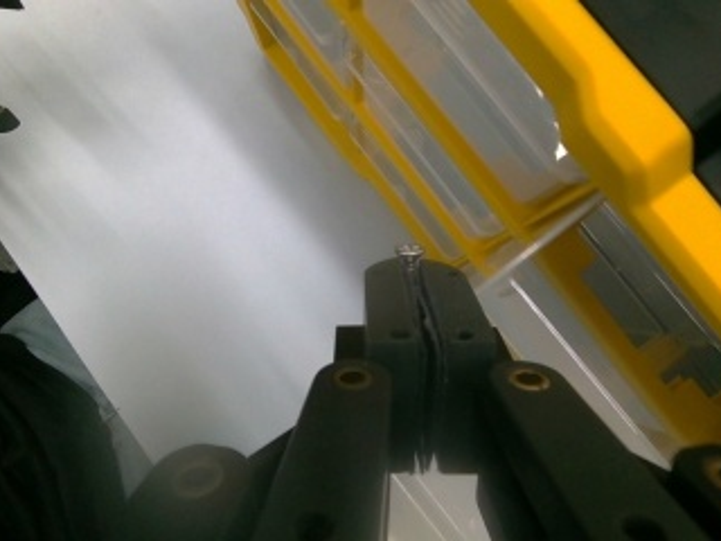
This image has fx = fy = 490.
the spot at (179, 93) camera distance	43.6 cm
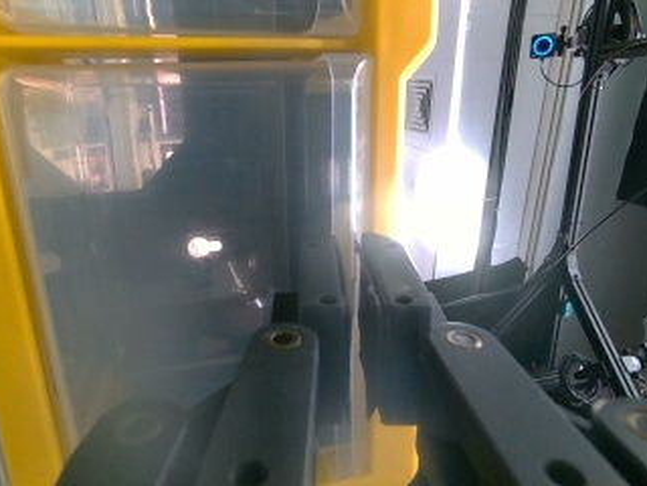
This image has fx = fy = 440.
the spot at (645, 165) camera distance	207.4 cm
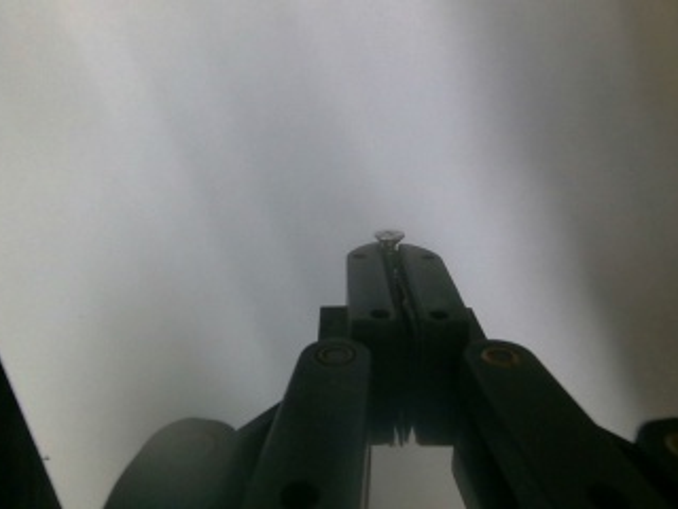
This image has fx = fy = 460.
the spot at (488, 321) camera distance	16.5 cm
